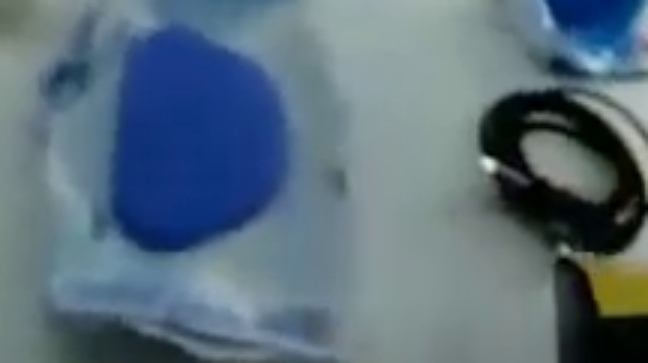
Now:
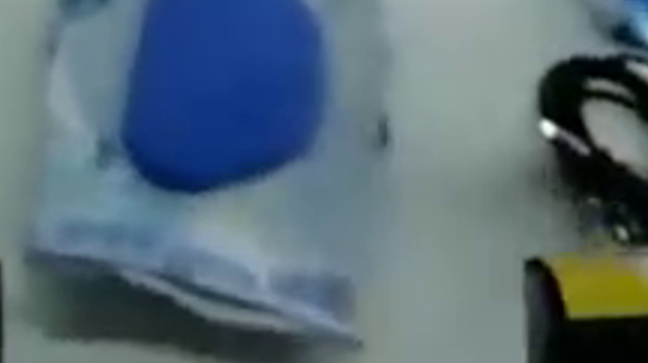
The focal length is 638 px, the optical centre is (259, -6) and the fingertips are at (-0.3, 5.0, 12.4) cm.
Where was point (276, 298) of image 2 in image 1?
[262, 335]
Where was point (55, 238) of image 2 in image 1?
[66, 300]
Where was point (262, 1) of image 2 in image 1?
[224, 72]
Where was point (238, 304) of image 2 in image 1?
[231, 343]
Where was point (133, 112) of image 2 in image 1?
[119, 184]
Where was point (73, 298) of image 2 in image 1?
[84, 350]
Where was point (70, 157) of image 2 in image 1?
[71, 229]
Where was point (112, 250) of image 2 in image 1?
[117, 306]
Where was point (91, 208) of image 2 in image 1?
[94, 271]
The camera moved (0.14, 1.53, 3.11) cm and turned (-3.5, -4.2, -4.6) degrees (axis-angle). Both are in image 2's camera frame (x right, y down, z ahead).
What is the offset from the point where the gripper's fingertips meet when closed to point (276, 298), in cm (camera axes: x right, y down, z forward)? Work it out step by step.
In image 1: (262, 335)
Lens distortion: too large to triangulate
Depth by eye ≈ 16.6 cm
Right of the camera ≈ 0.5 cm
Down from the camera ≈ 8.6 cm
Offset = (right, down, depth) - fingertips = (0.5, 8.6, 16.6) - (-0.3, 5.0, 12.4) = (0.8, 3.6, 4.2) cm
Between the fingers? no
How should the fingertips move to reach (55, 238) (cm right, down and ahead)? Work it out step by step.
In image 1: (66, 300)
Lens distortion: too large to triangulate
Depth by eye ≈ 16.0 cm
Right of the camera ≈ -5.6 cm
Down from the camera ≈ 6.7 cm
Offset = (right, down, depth) - fingertips = (-5.6, 6.7, 16.0) - (-0.3, 5.0, 12.4) = (-5.3, 1.7, 3.6) cm
Between the fingers? no
